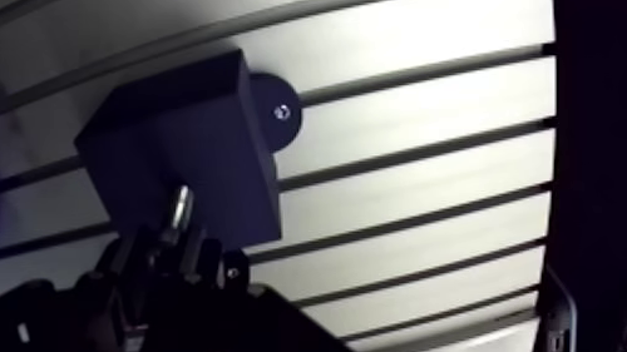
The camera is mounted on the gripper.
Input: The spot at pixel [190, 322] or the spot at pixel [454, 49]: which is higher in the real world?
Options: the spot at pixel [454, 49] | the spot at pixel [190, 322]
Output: the spot at pixel [190, 322]
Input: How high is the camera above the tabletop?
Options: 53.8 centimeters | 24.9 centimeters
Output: 24.9 centimeters
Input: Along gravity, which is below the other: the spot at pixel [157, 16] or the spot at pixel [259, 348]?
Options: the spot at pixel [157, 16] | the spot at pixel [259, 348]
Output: the spot at pixel [157, 16]
